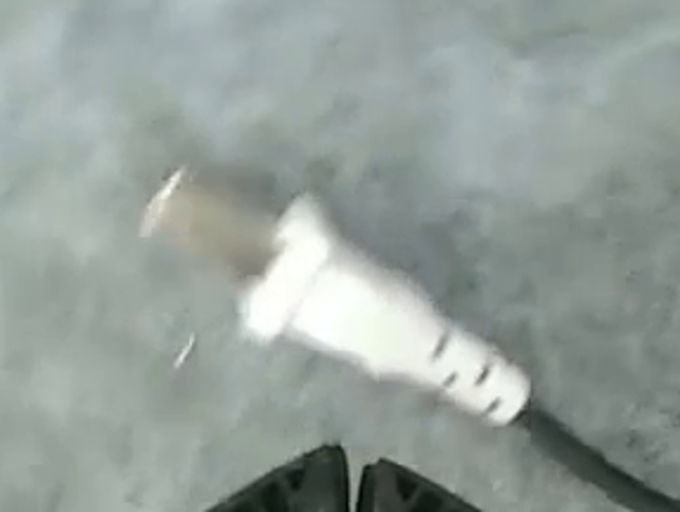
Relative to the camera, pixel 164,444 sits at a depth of 16 cm.
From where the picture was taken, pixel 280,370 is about 15 cm away.
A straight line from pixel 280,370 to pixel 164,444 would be 2 cm long.
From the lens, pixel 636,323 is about 15 cm away.
